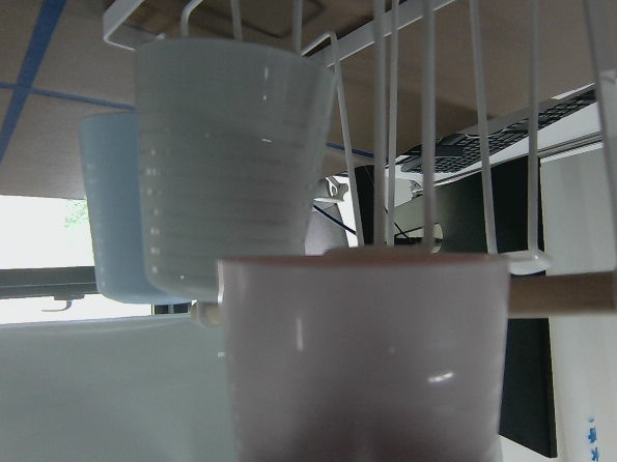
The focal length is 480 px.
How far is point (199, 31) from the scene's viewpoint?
0.293 meters

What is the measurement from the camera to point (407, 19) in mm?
276

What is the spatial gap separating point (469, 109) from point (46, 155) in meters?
0.443

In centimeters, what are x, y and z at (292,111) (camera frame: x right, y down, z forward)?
(-0.5, -3.9, 15.7)

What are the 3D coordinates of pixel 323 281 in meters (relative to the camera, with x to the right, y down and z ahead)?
(0.003, 0.010, 0.092)

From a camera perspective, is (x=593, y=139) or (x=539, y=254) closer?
(x=539, y=254)

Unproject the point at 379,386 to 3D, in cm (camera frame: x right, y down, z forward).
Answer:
(1.4, 3.1, 9.5)

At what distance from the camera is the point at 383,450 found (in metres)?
0.098

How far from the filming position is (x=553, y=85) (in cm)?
41.3

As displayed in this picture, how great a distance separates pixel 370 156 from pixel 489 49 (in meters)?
0.260

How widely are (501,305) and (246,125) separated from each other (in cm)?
9.2

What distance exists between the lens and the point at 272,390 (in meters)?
0.103

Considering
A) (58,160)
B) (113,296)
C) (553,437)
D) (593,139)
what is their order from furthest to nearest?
(593,139) → (58,160) → (553,437) → (113,296)

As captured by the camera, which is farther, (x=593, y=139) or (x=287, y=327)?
(x=593, y=139)

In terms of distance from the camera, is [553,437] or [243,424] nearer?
[243,424]

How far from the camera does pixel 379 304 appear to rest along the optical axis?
91 millimetres

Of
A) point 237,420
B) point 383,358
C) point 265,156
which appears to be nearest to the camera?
point 383,358

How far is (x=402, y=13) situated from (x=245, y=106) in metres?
0.172

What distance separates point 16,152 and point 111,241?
1.232 ft

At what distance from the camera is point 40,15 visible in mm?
268

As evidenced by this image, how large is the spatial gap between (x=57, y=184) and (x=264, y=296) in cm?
63.7

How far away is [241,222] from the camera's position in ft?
0.516

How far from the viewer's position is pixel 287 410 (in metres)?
0.102
